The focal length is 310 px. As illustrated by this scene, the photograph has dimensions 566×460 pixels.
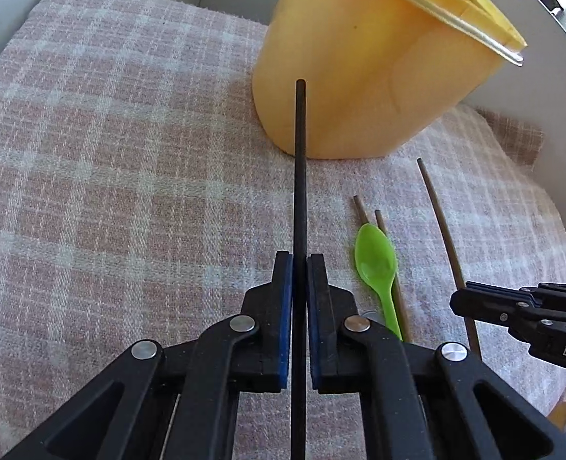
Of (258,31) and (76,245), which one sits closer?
(76,245)

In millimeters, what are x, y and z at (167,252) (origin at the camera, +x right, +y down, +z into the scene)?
(-58, 13, 151)

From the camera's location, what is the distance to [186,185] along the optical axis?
16.8cm

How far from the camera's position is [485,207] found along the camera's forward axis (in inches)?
10.65

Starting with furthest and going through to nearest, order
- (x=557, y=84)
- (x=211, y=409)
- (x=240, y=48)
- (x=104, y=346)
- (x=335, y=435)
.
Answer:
(x=557, y=84), (x=240, y=48), (x=335, y=435), (x=104, y=346), (x=211, y=409)

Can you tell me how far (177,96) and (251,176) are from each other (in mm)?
74

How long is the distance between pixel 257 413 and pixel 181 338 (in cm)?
5.2

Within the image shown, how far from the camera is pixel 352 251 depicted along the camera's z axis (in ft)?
0.63

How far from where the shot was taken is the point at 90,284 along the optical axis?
13.0cm

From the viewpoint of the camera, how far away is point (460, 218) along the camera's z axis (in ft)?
0.81

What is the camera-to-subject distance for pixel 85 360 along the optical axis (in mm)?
116

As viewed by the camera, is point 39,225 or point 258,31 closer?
point 39,225

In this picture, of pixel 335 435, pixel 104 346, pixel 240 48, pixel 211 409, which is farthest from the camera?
pixel 240 48

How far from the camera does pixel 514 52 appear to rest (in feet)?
0.37

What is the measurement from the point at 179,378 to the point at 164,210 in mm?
108

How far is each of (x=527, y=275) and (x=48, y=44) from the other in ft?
1.61

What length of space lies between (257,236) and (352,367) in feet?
0.36

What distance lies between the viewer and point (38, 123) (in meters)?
0.14

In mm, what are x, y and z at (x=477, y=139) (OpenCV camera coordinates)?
(237, -102, 317)

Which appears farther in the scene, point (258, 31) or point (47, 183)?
point (258, 31)

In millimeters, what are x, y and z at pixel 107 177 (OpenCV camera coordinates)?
(-96, -26, 151)

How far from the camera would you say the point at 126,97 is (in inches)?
6.70

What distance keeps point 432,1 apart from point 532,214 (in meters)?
0.35
